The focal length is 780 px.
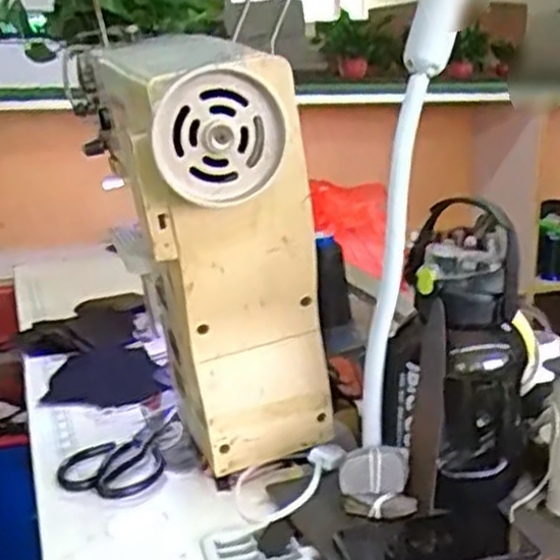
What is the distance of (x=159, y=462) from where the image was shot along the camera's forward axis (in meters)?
0.819

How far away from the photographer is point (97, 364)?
3.511 feet

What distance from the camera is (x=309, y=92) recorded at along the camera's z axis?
6.500 ft

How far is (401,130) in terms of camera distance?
0.666m

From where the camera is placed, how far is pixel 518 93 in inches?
86.47

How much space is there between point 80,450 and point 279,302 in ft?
0.935

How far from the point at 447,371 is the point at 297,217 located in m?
0.194

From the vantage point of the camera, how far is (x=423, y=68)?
659 millimetres

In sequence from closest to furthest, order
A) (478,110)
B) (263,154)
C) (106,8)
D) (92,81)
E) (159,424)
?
1. (263,154)
2. (159,424)
3. (92,81)
4. (106,8)
5. (478,110)

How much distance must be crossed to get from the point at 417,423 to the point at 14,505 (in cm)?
109.1

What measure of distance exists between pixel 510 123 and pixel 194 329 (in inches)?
67.89

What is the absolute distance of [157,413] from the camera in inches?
36.87

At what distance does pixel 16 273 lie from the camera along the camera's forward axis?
1.617m

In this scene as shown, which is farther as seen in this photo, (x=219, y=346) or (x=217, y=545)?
(x=219, y=346)

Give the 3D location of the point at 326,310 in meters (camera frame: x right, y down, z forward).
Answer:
(0.048, 0.031, 0.819)

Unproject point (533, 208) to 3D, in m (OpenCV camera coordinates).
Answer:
(0.712, -0.202, 2.193)

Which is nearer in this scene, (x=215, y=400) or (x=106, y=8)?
(x=215, y=400)

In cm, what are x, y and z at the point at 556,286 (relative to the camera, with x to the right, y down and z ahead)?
(79.3, 1.9, 224.3)

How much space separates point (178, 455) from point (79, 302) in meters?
0.660

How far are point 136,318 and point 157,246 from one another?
1.903 ft

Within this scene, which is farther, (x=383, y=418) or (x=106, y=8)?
(x=106, y=8)

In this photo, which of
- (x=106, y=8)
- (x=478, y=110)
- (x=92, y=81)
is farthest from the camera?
(x=478, y=110)

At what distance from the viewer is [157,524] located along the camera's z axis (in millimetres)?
714
